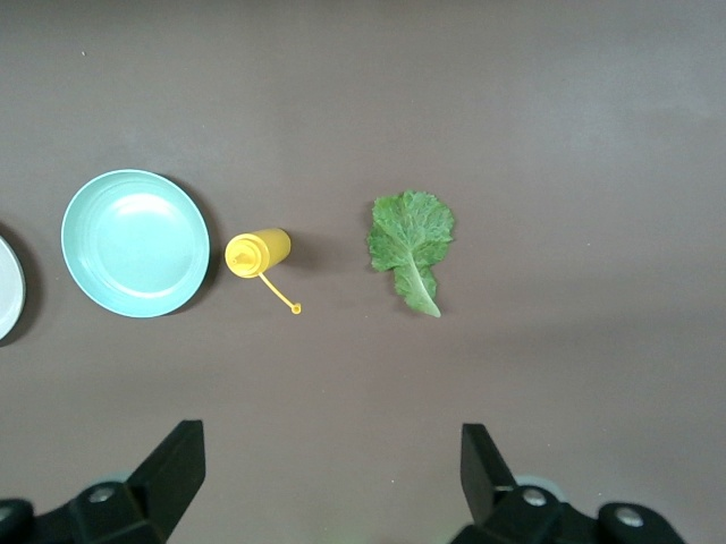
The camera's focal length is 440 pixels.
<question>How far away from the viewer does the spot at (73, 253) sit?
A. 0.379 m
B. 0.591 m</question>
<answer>B.</answer>
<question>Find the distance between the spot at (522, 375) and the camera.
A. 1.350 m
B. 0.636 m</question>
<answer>B.</answer>
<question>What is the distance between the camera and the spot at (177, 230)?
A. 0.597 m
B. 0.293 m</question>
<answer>A.</answer>
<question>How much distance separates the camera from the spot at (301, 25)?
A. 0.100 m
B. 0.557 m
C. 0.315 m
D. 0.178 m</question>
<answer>B.</answer>
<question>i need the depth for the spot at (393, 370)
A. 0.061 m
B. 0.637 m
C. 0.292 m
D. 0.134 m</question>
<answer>B.</answer>
